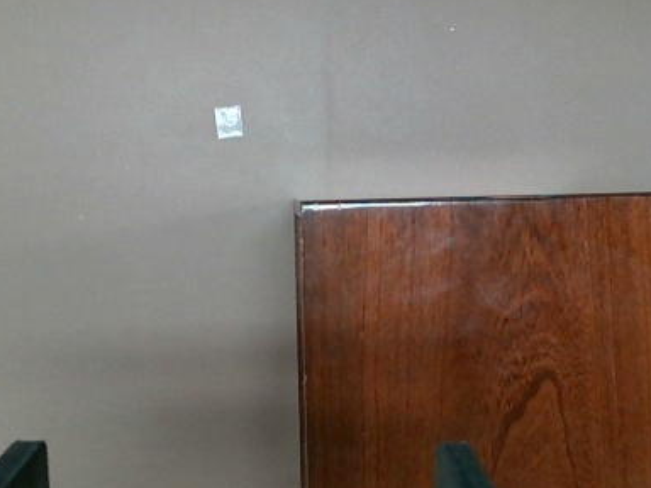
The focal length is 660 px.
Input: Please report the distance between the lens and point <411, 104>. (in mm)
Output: 630 millimeters
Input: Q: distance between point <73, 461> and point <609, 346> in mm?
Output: 486 millimeters
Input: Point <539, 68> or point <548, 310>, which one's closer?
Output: Point <548, 310>
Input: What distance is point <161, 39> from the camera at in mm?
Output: 605 millimeters
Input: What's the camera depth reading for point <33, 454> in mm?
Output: 143 millimeters
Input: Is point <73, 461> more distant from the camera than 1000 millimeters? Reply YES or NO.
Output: NO
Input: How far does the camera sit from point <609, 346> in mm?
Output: 440 millimeters
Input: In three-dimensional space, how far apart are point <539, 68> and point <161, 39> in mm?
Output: 363 millimeters
